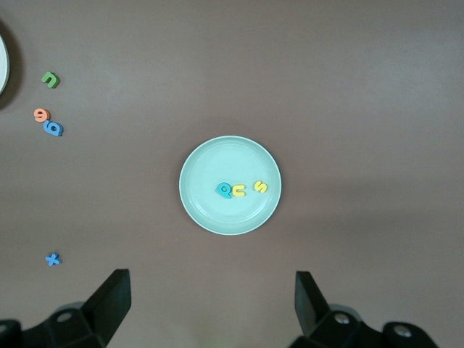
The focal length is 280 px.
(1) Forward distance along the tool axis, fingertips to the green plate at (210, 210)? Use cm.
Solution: 40.5 cm.
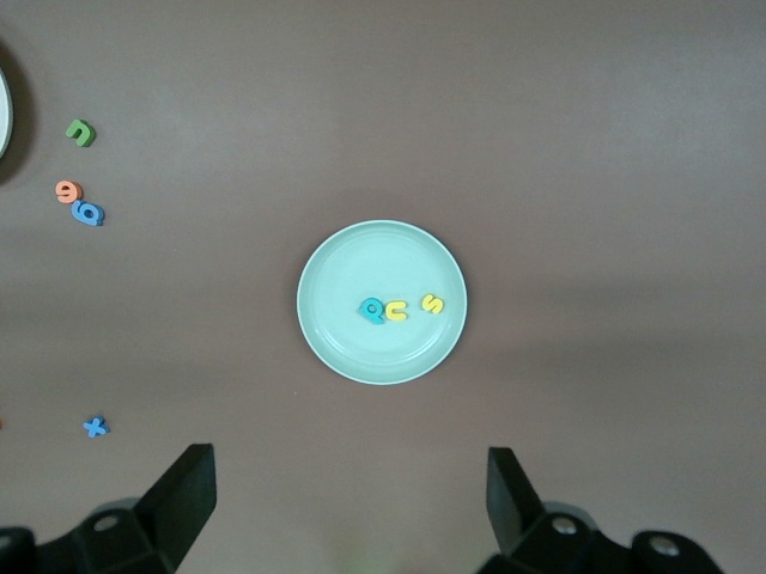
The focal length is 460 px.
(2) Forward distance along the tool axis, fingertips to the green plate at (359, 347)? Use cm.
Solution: 40.5 cm.
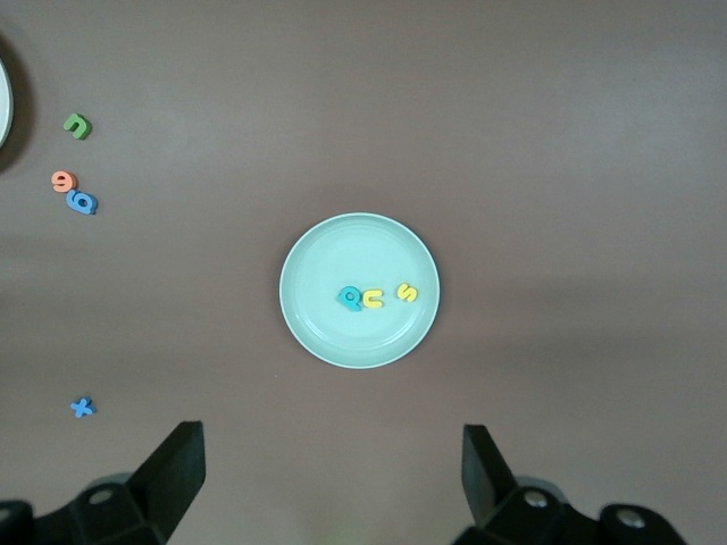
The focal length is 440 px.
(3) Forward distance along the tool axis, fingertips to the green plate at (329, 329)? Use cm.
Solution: 40.6 cm.
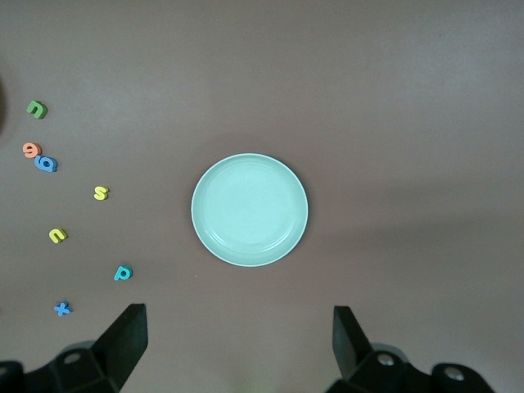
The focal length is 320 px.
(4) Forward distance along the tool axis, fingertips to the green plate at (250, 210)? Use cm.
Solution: 39.6 cm.
